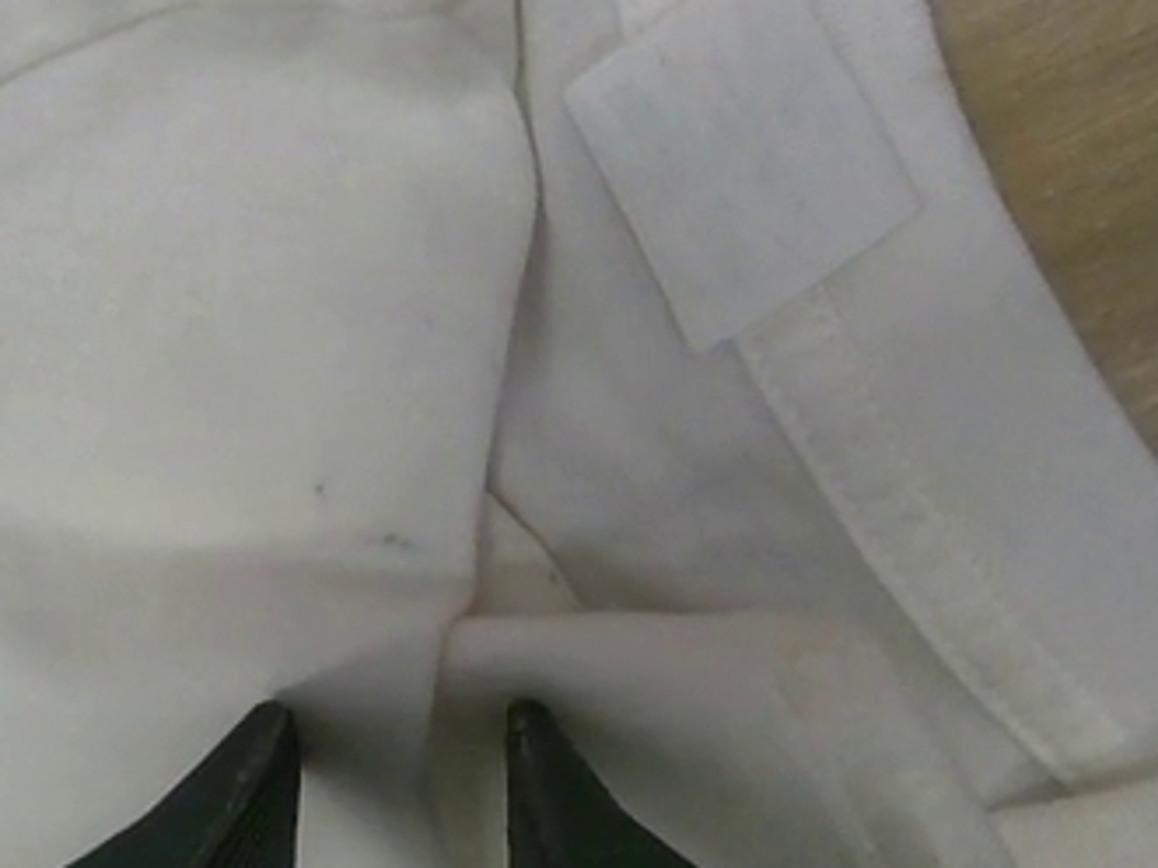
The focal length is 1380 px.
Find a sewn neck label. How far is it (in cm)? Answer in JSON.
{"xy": [746, 138], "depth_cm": 13.9}
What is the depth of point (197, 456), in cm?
15.5
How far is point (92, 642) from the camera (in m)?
0.162
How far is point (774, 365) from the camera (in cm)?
14.7
